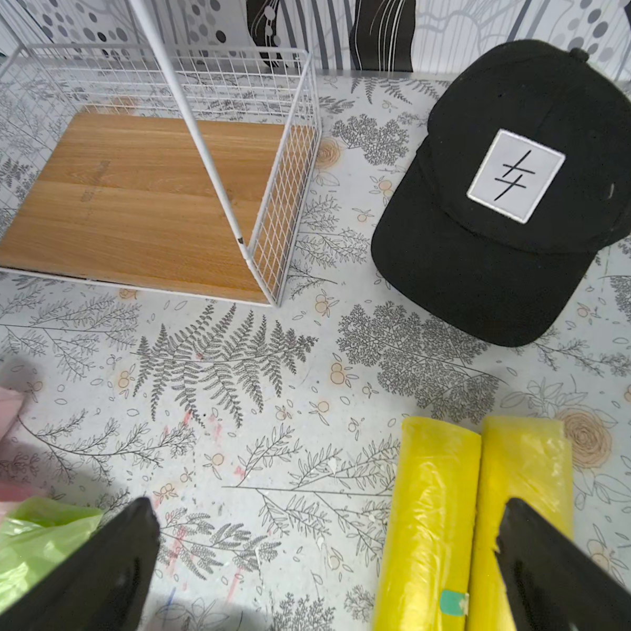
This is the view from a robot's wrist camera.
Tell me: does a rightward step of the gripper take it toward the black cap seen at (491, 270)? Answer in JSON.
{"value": true}

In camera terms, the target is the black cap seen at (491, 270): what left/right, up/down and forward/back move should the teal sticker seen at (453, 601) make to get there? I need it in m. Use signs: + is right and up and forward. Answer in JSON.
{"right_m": 0.061, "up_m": 0.176, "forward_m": 0.087}

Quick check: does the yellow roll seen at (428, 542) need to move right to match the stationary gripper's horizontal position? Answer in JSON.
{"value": false}

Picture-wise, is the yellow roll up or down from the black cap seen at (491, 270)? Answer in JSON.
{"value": "down"}

